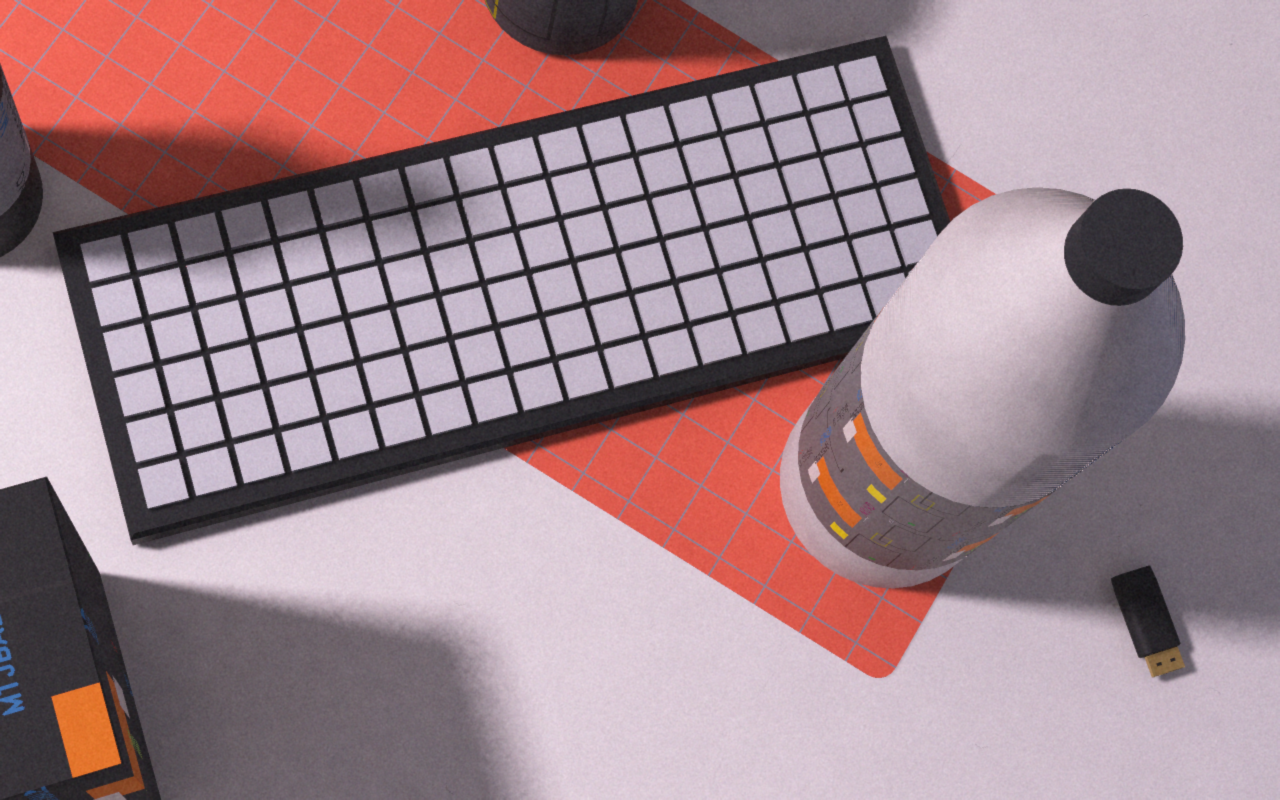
Query: Compared to the bottle @ [988, 381], how much farther from the lens is the keyboard @ [496, 285] in millimetres? Number only.
Result: 231
Query: Tell me how far into the scene the plug @ [1148, 620] sits, measured from the camera. Give it in millimetres. Number only.
Result: 939
Query: Give the 3D distance separating the bottle @ [988, 381] and the plug @ [1148, 620]. Give it in millimetres. Number only.
Result: 273
Query: Between the spot at pixel [823, 613] and the spot at pixel [34, 696], which is further from where the shot was taken?
Result: spot at pixel [823, 613]
Query: Between the keyboard @ [496, 285] and the spot at pixel [136, 798], what's the distance in millimetres? Number only.
Result: 252
Query: How far would I have to move to get from the spot at pixel [913, 251] to the spot at pixel [395, 704] in a straight line in millimetres? Number only.
Result: 282
Query: How much larger is the depth of the spot at pixel [768, 73] than that of the spot at pixel [136, 798] in millimetres? Number only.
Result: 161
Query: Under 400mm from the camera, the spot at pixel [395, 704]?
Result: no
